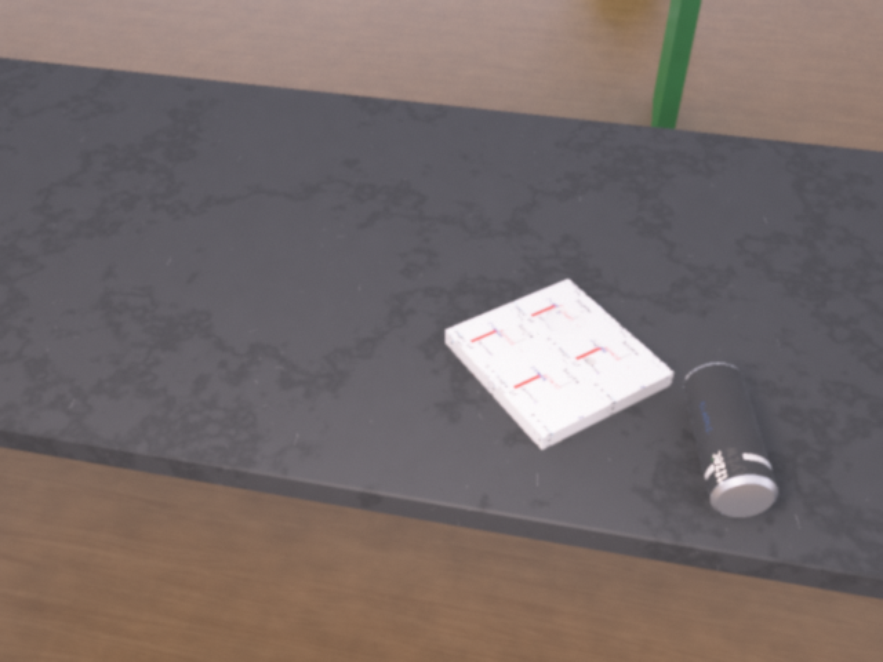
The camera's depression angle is 43 degrees.
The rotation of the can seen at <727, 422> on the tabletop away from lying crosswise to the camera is 89 degrees.
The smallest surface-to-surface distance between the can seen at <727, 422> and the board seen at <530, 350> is 0.02 m.
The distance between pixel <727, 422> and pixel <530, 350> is 0.20 m.
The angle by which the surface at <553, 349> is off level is 0 degrees.
